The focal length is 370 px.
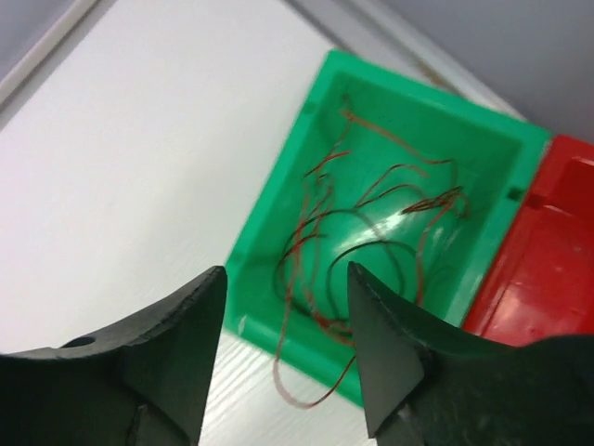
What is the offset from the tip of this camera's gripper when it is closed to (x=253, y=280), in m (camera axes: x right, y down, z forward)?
(-0.025, 0.017, 0.094)

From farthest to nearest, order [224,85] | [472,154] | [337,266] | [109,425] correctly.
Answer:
[224,85] > [337,266] > [472,154] > [109,425]

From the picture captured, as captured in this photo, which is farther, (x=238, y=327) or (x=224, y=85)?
(x=224, y=85)

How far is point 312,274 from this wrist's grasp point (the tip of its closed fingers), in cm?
12.0

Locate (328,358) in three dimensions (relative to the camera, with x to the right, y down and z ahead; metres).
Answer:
(0.018, 0.080, 0.220)

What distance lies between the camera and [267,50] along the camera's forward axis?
0.956 feet

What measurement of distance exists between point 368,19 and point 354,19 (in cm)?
1.2

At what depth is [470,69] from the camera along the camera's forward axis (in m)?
0.29

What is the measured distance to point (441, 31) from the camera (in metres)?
0.28

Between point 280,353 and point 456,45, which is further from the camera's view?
point 456,45

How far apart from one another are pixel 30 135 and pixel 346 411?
1.169ft

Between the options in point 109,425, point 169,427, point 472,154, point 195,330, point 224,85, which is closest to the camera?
point 109,425

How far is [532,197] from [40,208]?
36.8cm

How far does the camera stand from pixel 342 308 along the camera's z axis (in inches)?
10.26

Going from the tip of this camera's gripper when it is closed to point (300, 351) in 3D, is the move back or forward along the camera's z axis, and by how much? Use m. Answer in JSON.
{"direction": "forward", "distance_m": 0.073}

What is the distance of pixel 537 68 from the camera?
24.3 centimetres

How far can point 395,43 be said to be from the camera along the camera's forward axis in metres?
0.29

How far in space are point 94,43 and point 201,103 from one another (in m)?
0.12

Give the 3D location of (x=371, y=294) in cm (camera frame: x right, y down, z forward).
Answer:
(2.1, 2.0, 10.7)

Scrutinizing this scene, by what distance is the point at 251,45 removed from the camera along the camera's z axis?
0.966 ft

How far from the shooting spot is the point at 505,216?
0.579ft

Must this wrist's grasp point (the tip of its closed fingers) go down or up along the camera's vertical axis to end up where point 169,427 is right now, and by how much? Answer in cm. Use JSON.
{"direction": "down", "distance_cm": 2.8}

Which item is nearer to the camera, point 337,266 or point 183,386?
point 183,386

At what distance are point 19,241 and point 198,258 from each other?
17.1cm

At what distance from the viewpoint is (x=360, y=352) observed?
0.12 metres

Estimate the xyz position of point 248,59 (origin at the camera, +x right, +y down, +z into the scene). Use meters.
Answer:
(-0.041, -0.133, 0.294)

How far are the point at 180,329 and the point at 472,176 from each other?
0.728 ft
